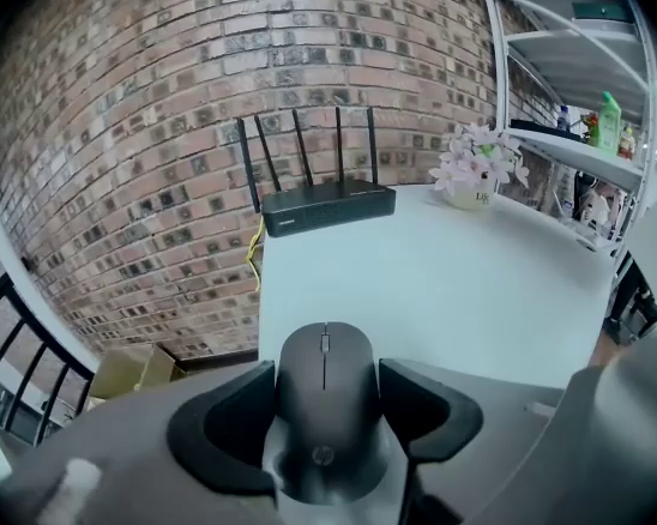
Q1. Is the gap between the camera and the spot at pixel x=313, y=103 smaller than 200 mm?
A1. no

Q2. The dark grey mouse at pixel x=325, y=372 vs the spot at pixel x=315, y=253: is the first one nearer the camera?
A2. yes

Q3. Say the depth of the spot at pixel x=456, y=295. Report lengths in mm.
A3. 156 mm

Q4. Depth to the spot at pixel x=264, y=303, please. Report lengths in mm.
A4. 170 mm

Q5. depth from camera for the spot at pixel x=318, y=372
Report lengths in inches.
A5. 3.9 in

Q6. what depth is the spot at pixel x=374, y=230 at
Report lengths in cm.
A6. 28.4 cm

